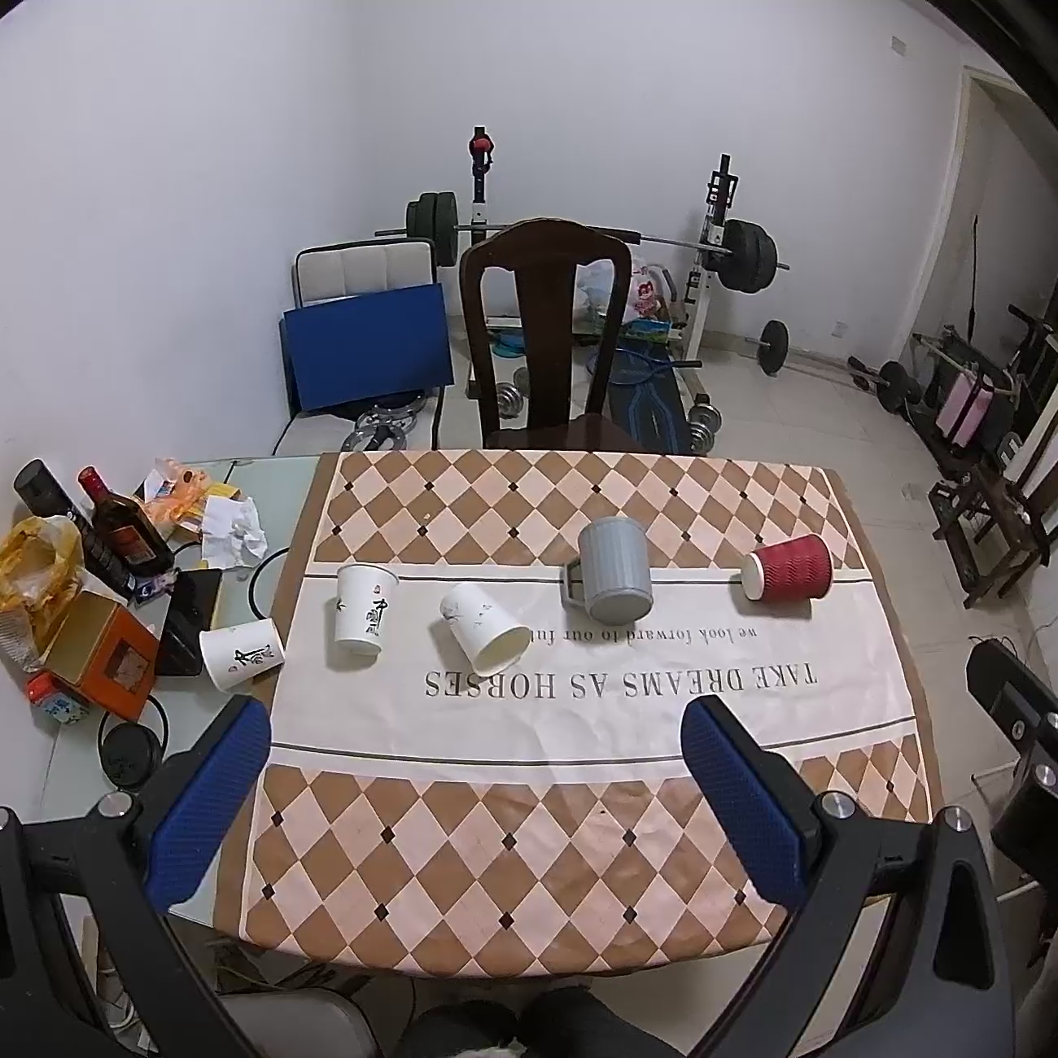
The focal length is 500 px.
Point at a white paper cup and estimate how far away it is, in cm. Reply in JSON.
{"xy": [489, 633], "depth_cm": 51.3}
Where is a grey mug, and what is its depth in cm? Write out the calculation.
Pixel: (611, 567)
Opposite edges: (600, 518), (610, 624)
Size in pixels = √((610 − 600)² + (624 − 518)²) = 106 px
Physical size ≈ 12.7 cm
Depth = focal length × physical size ÷ size in pixels = 500 × 12.7 ÷ 106 = 59.9 cm
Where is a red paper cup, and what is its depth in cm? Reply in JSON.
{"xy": [787, 570], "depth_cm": 54.8}
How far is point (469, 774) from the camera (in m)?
0.49
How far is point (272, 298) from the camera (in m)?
1.15
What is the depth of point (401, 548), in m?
0.67
